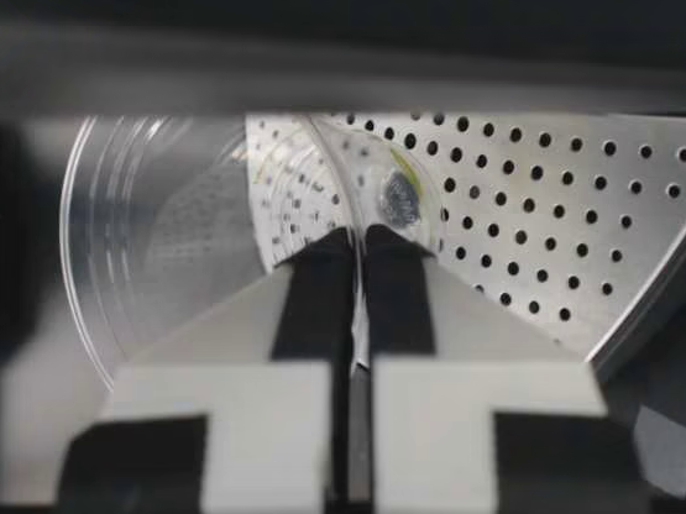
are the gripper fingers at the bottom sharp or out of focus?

pretty blurry, out of focus

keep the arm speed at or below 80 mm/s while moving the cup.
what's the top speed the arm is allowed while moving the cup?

80 mm/s

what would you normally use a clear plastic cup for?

it's normally used for holding a drink.

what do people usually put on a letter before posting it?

a stamp

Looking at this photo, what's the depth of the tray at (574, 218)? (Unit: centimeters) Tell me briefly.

The tray at (574, 218) sits 19.5 cm from the camera.

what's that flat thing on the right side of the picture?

it's a metal sheet or tray full of small round holes.

